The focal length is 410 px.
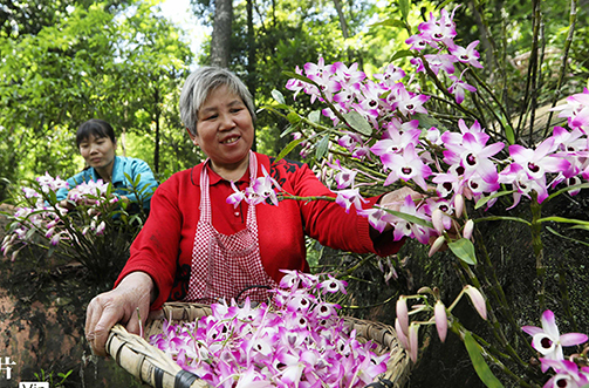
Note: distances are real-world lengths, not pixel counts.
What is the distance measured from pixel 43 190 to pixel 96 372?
3.31 feet

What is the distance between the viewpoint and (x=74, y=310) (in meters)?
2.17

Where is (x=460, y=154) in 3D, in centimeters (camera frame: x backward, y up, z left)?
(-59, 6, -23)

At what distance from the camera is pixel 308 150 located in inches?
43.5

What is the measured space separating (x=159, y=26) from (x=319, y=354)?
327 inches

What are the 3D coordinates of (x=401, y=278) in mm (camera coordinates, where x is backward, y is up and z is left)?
(-1658, -327, -414)

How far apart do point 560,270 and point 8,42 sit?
7.43m

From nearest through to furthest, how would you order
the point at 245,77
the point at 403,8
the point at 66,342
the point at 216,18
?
the point at 403,8
the point at 66,342
the point at 216,18
the point at 245,77

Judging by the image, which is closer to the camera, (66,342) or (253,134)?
(253,134)

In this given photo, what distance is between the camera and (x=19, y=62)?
5.70m

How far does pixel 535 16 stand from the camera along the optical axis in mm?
796

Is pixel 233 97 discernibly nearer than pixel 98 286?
Yes

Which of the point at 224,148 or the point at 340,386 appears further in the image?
the point at 224,148

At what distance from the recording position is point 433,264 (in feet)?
5.16

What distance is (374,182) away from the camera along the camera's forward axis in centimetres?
97

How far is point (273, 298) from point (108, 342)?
20.4 inches

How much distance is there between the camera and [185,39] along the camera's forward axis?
10.6 metres

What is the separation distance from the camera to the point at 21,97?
6053 millimetres

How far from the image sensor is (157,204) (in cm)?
149

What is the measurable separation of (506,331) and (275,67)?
8107 millimetres

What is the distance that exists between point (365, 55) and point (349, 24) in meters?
3.10

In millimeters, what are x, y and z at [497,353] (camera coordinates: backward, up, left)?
(-643, -235, -299)

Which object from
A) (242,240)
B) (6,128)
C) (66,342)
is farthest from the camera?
(6,128)
